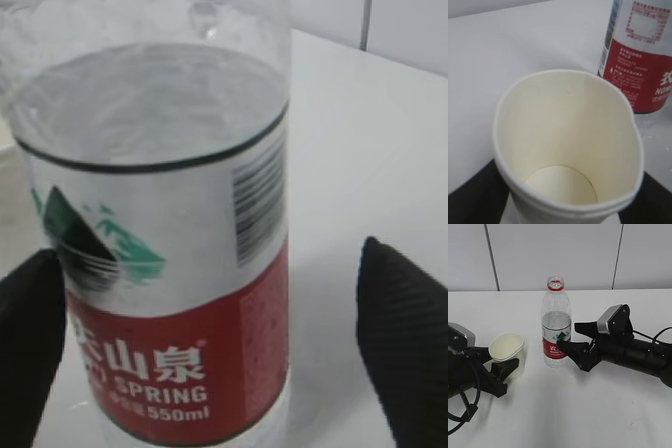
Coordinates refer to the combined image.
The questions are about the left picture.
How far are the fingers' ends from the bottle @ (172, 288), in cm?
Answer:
1.4 centimetres
